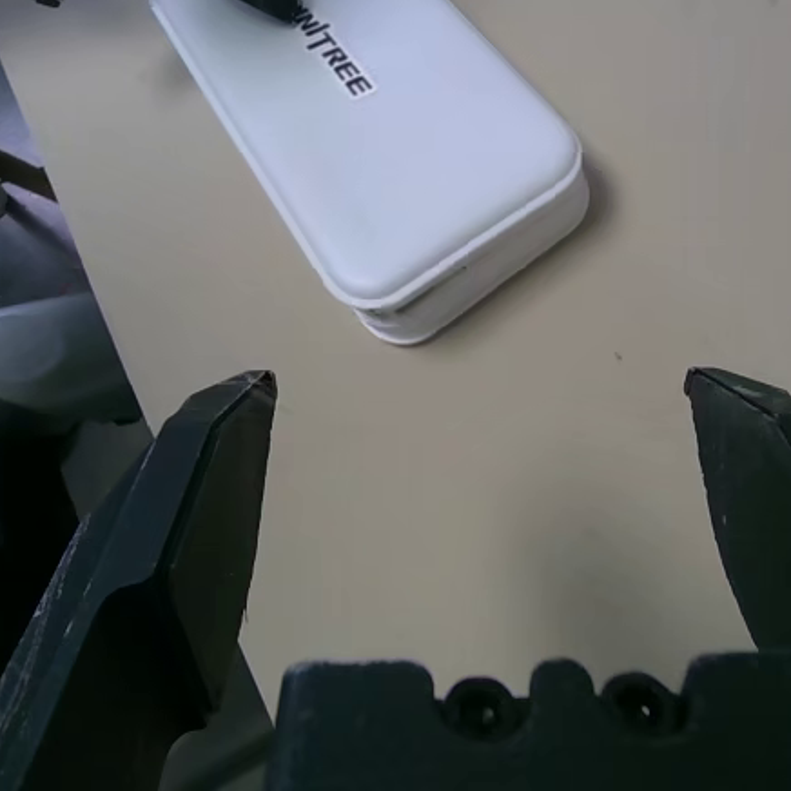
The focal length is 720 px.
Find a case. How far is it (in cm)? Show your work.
Location: (423, 156)
Edges: (256, 175), (465, 18)
Size in the image = sqrt((465 - 256)**2 + (175 - 18)**2) = 261 px
Actual size ~ 8.8 cm
Depth = focal length * actual size / size in the image = 720 * 8.8 / 261 = 24.3 cm
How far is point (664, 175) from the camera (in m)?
0.22
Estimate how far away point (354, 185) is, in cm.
22.4
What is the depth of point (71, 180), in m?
0.30
